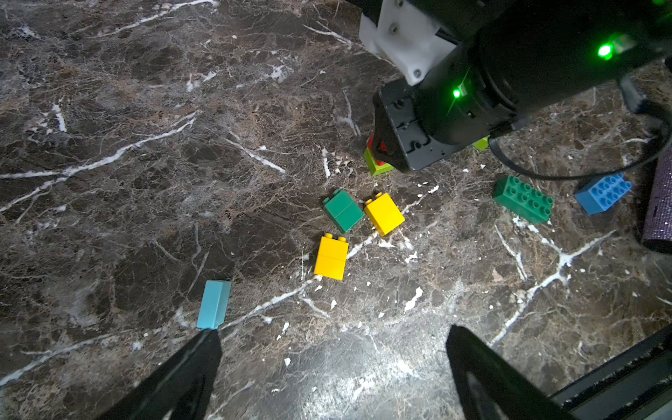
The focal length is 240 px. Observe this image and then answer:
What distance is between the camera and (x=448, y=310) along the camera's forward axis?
274 mm

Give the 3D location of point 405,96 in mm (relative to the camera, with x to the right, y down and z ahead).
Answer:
(57, -76, 178)

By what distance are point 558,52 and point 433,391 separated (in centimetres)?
28.9

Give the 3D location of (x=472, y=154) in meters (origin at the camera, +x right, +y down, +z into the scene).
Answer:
(0.204, -0.066, 0.336)

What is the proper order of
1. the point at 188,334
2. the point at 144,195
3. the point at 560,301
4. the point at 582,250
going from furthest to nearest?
the point at 582,250 > the point at 560,301 > the point at 144,195 > the point at 188,334

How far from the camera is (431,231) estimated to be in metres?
0.298

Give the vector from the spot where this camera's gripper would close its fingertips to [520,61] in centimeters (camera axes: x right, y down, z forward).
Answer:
(8.7, -11.1, 1.2)

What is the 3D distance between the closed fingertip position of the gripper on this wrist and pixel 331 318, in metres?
0.174

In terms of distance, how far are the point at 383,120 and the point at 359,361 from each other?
0.743 feet

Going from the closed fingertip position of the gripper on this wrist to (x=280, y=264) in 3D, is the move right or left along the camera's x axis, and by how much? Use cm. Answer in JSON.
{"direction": "left", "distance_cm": 5.5}

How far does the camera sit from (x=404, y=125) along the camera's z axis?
176 millimetres

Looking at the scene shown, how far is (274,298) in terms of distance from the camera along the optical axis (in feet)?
0.837

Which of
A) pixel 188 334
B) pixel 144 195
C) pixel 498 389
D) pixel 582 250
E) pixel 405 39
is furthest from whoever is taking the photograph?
pixel 582 250

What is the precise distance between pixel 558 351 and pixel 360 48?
17.88 inches

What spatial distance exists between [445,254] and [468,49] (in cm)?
22.4

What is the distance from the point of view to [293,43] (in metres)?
0.352

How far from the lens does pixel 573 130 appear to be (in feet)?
1.217

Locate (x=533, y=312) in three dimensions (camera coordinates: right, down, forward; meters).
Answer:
(0.247, 0.123, 0.285)

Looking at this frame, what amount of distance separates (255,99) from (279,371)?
30.6 centimetres

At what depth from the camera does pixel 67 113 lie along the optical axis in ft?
0.930

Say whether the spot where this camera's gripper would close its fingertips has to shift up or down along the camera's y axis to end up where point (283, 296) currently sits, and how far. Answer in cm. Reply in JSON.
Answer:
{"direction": "down", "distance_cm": 4.5}

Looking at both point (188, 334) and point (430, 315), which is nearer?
point (188, 334)

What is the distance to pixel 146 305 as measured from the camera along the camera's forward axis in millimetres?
239

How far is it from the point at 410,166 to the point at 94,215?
32.9 cm

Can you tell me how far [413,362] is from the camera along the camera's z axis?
254mm

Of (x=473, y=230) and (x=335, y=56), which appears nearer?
(x=473, y=230)

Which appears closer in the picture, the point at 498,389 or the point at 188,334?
the point at 498,389
